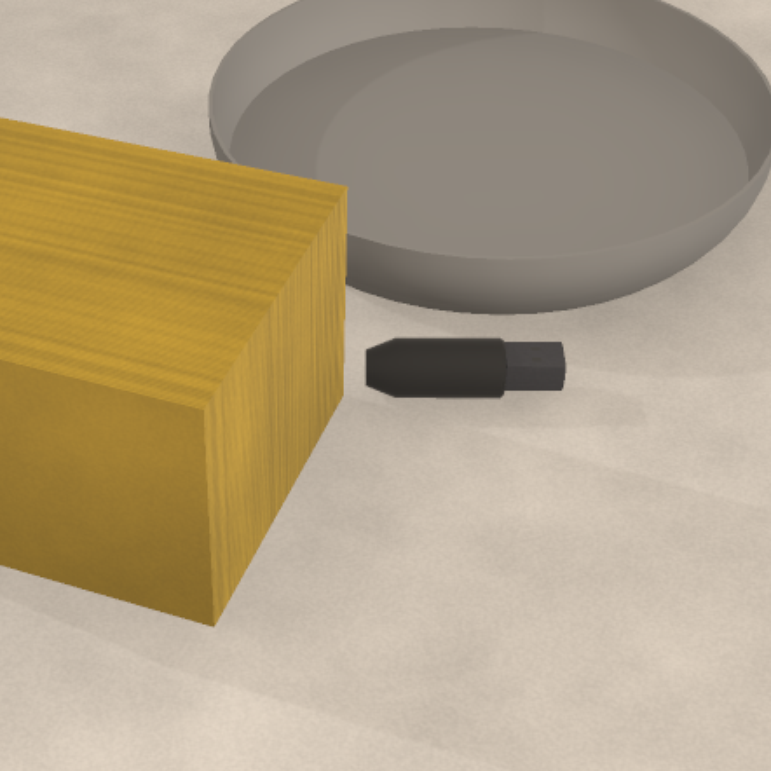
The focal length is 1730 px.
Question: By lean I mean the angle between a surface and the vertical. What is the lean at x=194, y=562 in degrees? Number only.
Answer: 0

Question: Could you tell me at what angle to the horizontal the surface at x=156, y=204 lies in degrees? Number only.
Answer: 0

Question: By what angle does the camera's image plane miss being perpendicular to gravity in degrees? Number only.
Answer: 50

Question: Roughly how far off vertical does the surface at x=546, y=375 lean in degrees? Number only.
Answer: 1

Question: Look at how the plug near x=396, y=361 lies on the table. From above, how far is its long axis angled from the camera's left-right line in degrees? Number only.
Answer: 2

